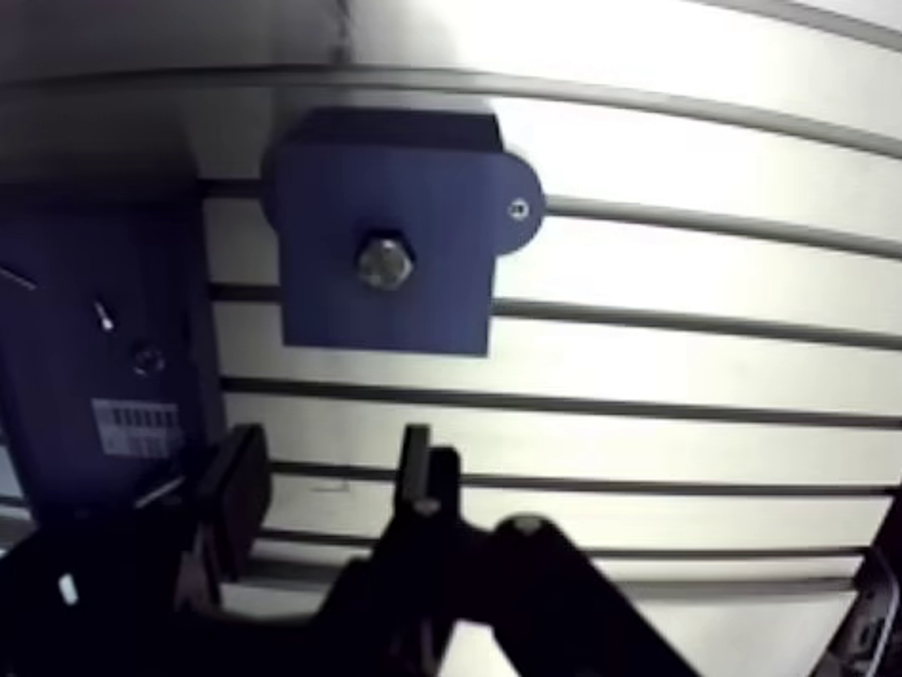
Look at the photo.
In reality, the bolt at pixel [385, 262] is 0.019 m wide.
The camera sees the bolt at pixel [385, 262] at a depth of 0.236 m.
